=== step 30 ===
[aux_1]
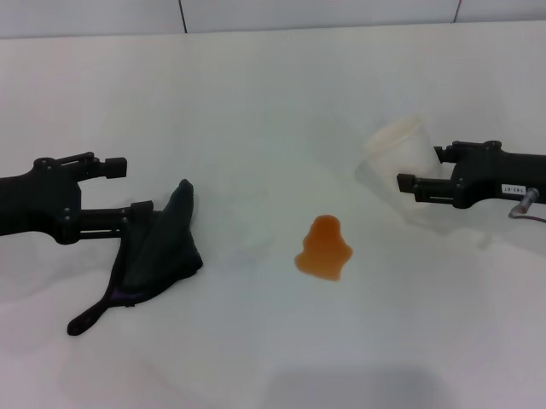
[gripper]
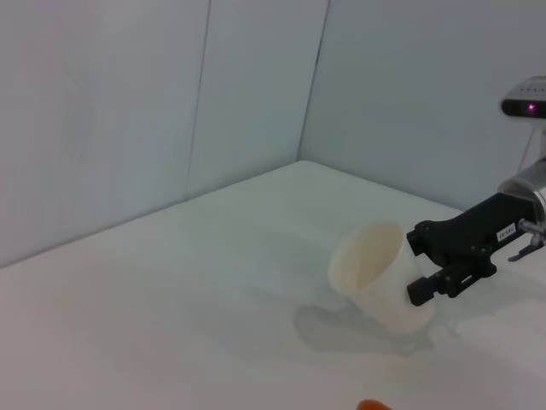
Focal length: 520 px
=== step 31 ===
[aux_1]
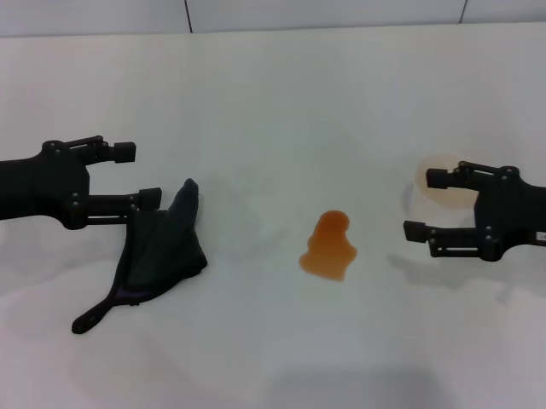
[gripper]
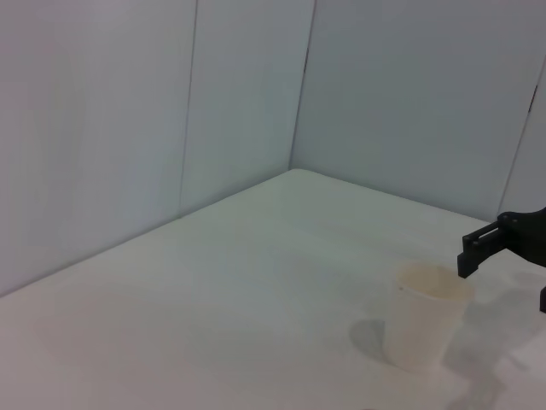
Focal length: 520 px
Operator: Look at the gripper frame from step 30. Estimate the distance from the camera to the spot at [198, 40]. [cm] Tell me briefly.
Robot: Looks like 61.9 cm.
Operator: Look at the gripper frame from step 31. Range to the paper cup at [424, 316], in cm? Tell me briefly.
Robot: I'd say 43.7 cm.
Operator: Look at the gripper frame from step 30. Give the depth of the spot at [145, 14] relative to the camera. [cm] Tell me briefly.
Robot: Around 53.1 cm.
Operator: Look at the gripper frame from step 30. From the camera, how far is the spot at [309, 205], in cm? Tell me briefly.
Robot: Depth: 78.5 cm.
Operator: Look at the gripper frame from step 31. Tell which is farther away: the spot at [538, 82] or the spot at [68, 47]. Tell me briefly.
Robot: I'd go with the spot at [538, 82].
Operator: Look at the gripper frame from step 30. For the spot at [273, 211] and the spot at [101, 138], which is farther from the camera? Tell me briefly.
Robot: Probably the spot at [273, 211].
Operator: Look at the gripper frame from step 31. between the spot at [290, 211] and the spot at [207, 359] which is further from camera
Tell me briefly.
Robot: It would be the spot at [290, 211].
